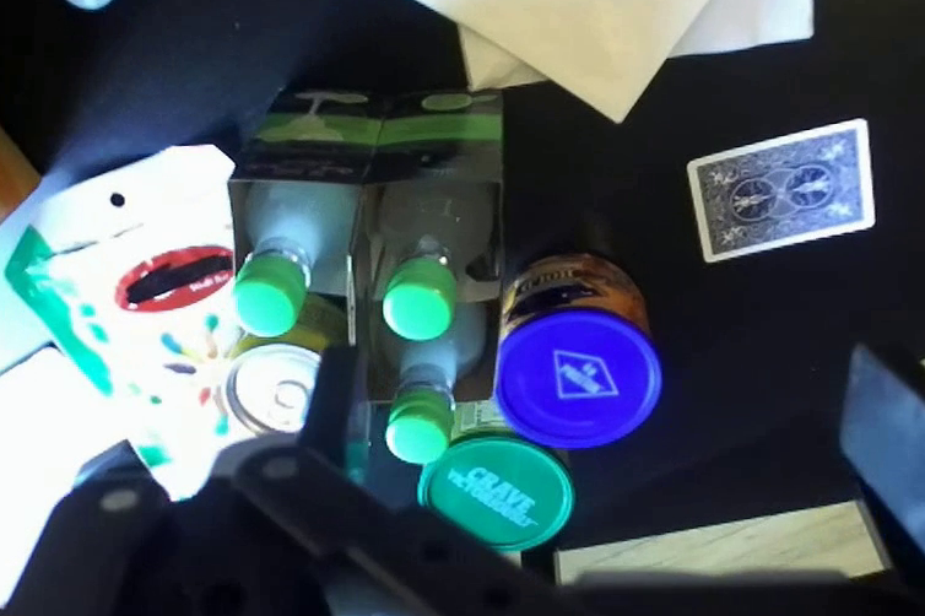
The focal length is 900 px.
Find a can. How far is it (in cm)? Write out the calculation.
Pixel: (575, 349)
Edge pixels: (579, 254), (579, 447)
Size in pixels = 447 - 254 = 193 px
True size: about 10.2 cm
Depth = focal length * true size / size in pixels = 900 * 10.2 / 193 = 47.6 cm
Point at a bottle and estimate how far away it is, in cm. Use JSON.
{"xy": [297, 210], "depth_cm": 35.4}
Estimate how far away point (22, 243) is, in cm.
48.0
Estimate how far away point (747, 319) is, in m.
0.506
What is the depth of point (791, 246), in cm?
48.1
